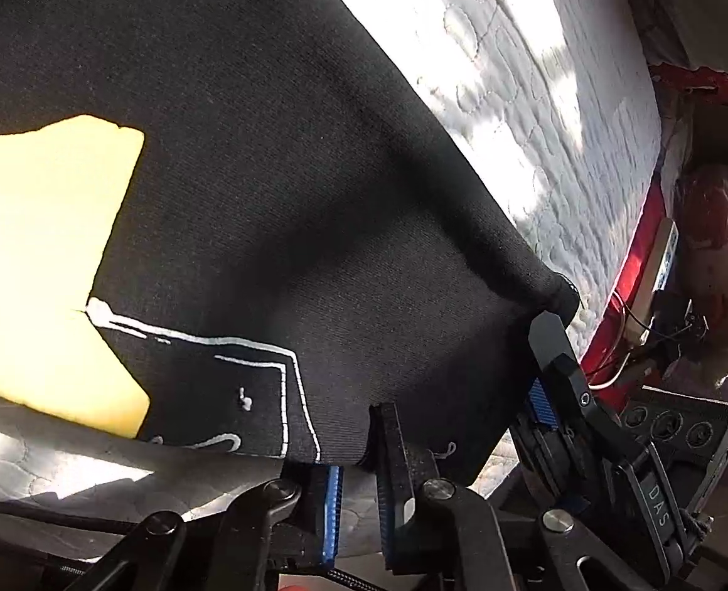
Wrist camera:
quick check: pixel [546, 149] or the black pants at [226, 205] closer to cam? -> the black pants at [226, 205]
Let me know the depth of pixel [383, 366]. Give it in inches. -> 5.3 inches
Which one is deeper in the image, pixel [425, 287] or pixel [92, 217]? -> pixel [425, 287]
